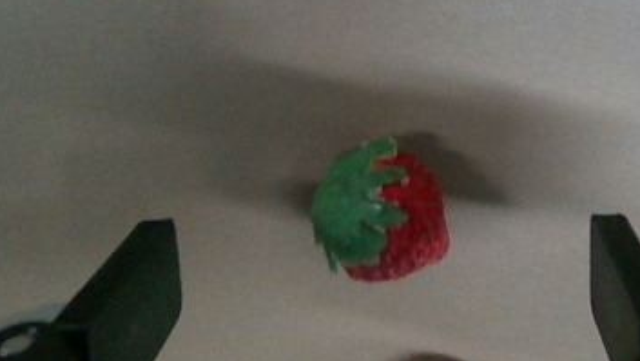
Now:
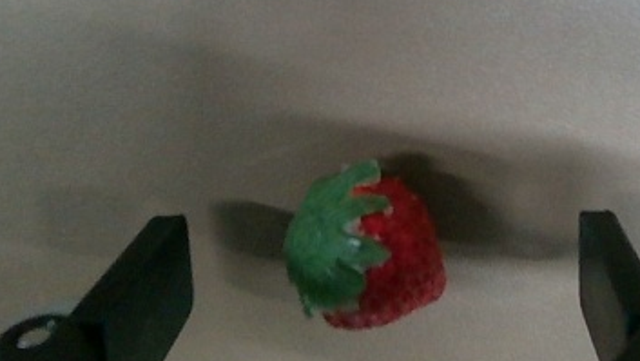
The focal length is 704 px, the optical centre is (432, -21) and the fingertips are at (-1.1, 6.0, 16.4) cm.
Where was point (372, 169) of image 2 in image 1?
[390, 145]
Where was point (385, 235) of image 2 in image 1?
[403, 201]
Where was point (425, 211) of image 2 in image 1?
[435, 180]
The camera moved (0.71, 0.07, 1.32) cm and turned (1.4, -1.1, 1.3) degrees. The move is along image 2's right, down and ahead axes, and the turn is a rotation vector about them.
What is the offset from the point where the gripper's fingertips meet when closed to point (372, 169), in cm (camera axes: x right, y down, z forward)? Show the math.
In image 1: (390, 145)
Lens distortion: small
With the camera's turn undone = (390, 145) rotated by (-1.4, 1.1, -1.3) degrees = (407, 164)
Parallax in x = 407 - 372 = 35 px
Pixels from centre = 407 - 432 = -25 px
Depth = (focal length × move right - pixels from centre × move ahead) / parallax = (704 × 0.71 - (-25) × 1.32) / 35 = (499.84 - (-33)) / 35 = 532.84 / 35 = 15.2 cm
Right of the camera = (x - centre x) × depth / focal length = (372 - 432) × 15.2 / 704 = -1.3 cm
Down from the camera = (y - centre y) × depth / focal length = (169 - (-21)) × 15.2 / 704 = 4.1 cm
From the fingertips = (right, down, depth) - fingertips = (-1.3, 4.1, 15.2) - (-1.1, 6.0, 16.4) = (-0.2, -1.9, -1.2) cm
Between the fingers? no
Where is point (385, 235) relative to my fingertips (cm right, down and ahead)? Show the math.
In image 1: (403, 201)
Lens distortion: small
With the camera's turn undone = (403, 201) rotated by (-1.4, 1.1, -1.3) degrees = (422, 220)
Parallax in x = 422 - 385 = 37 px
Pixels from centre = 422 - 432 = -10 px
Depth = (focal length × move right - pixels from centre × move ahead) / parallax = (704 × 0.71 - (-10) × 1.32) / 37 = (499.84 - (-13.2)) / 37 = 513.04 / 37 = 13.9 cm
Right of the camera = (x - centre x) × depth / focal length = (385 - 432) × 13.9 / 704 = -0.9 cm
Down from the camera = (y - centre y) × depth / focal length = (235 - (-21)) × 13.9 / 704 = 5.1 cm
From the fingertips = (right, down, depth) - fingertips = (-0.9, 5.1, 13.9) - (-1.1, 6.0, 16.4) = (0.2, -0.9, -2.5) cm
Between the fingers? maybe
